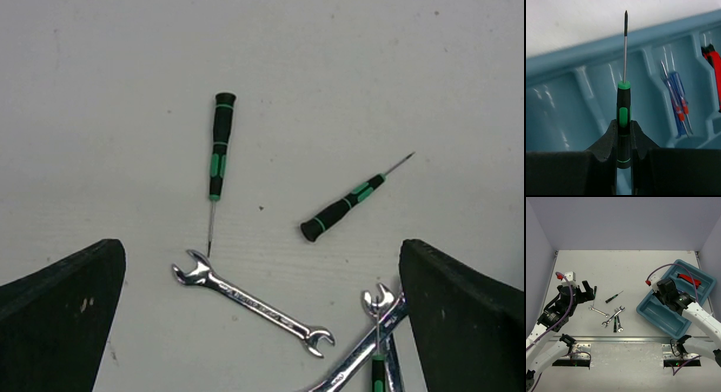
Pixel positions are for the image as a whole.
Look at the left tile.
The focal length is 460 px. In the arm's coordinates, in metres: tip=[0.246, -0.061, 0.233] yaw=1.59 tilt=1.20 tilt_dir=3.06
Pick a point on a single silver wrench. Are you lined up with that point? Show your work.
Single silver wrench: pixel (253, 305)
Spot straight below the gripper: (202, 305)
Gap right in the picture ~ 0.042 m
Gap up in the picture ~ 0.000 m
Picture right, in the arm's axes = (cos(yaw), sin(yaw)) = (cos(1.59), sin(1.59)) = (-0.019, 1.000)
Picture up, in the arm's axes = (-sin(yaw), cos(yaw)) = (-1.000, -0.019)
Move = gap right * picture right + gap up * picture up = 0.042 * (-0.019, 1.000) + 0.000 * (-1.000, -0.019) = (-0.001, 0.042) m
New position = tip + move = (0.246, -0.061) + (-0.001, 0.042) = (0.245, -0.019) m
Length of the move = sqrt((-0.001)**2 + 0.042**2) = 0.042 m
Lined up (within 0.02 m)? 0.042 >= 0.02, so no
